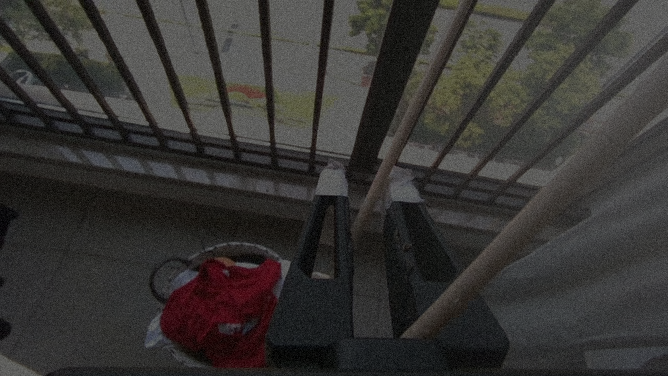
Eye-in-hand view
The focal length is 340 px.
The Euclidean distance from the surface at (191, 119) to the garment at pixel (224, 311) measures 55.3 centimeters.
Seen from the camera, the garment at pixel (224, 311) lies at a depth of 84.9 centimeters.
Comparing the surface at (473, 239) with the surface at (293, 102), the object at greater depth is the surface at (473, 239).
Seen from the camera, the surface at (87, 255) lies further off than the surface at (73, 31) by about 46.2 centimeters.
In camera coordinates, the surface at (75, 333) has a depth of 113.0 centimeters.
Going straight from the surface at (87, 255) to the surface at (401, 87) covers 124.3 centimeters.
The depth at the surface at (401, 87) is 78.9 centimeters.
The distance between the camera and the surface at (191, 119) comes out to 99.8 centimeters.
